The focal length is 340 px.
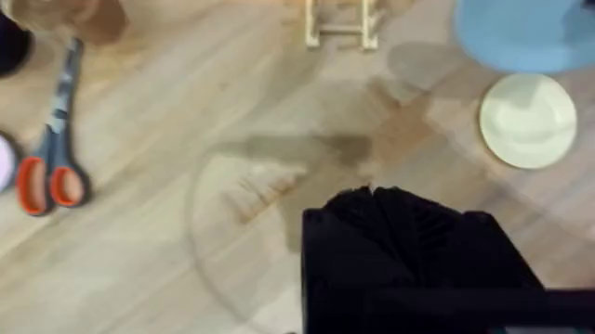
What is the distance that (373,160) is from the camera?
0.41 metres

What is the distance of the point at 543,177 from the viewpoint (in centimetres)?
40.8

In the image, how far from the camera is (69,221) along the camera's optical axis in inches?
15.67

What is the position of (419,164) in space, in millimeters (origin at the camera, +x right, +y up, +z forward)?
(150, 7, 406)

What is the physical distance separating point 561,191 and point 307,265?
1.366 ft

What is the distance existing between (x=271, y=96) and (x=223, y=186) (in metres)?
0.12

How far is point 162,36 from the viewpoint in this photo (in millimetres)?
404

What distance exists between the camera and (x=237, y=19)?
40.6 cm

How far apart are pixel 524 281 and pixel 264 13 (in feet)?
1.25

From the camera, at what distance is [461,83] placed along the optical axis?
0.41m

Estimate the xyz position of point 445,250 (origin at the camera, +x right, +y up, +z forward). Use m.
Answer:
(0.064, -0.034, 0.144)

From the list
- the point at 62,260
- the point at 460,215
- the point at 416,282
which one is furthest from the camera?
the point at 62,260

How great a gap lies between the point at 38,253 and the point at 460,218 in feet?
1.49

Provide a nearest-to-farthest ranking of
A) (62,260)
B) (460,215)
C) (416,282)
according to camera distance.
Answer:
(416,282) < (460,215) < (62,260)

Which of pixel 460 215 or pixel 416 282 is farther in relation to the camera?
pixel 460 215

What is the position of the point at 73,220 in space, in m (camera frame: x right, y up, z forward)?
(-0.260, -0.059, 0.398)

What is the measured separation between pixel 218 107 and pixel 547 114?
0.39 meters

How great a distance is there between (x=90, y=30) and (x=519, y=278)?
434 millimetres

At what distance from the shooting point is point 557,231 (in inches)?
15.98

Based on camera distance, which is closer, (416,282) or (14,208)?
(416,282)

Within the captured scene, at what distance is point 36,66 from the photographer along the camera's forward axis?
1.315ft

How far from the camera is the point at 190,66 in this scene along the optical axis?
15.90 inches

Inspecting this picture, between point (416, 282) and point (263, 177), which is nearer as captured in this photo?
point (416, 282)
